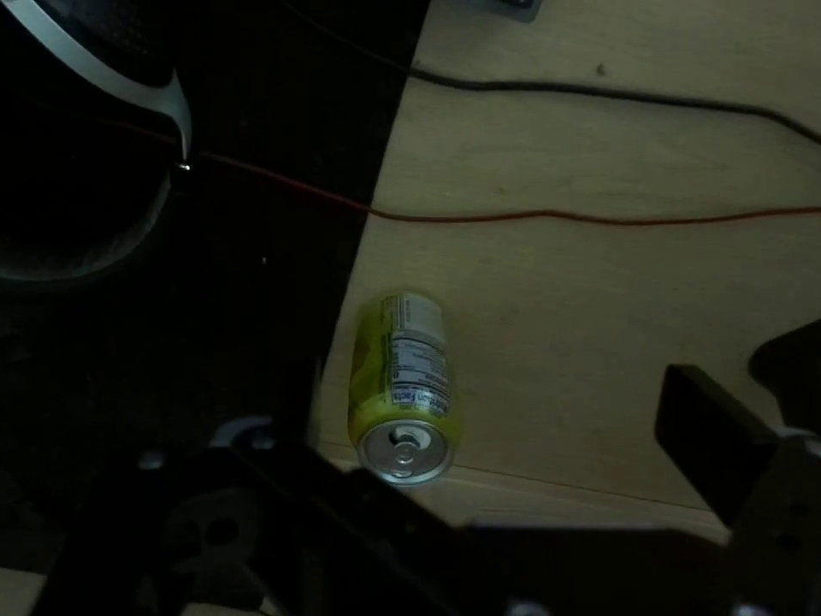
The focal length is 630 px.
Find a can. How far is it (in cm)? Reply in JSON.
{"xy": [403, 376], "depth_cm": 35.5}
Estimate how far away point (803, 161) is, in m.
0.370
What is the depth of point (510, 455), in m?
0.523
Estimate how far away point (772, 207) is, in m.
0.387
